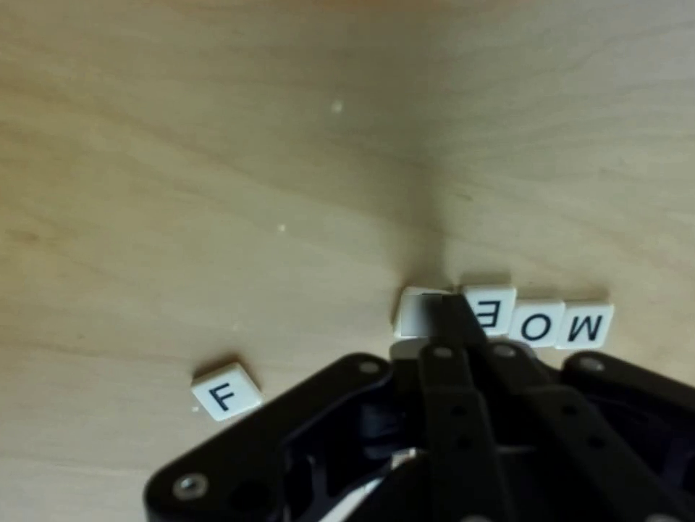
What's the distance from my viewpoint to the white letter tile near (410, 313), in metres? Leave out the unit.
0.181
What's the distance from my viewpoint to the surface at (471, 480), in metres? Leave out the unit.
0.078
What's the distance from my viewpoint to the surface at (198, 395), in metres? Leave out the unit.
0.185
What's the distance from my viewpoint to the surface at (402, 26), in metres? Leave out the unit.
0.139
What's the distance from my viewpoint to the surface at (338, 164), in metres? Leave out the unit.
0.154
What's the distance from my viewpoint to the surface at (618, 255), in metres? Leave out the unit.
0.182
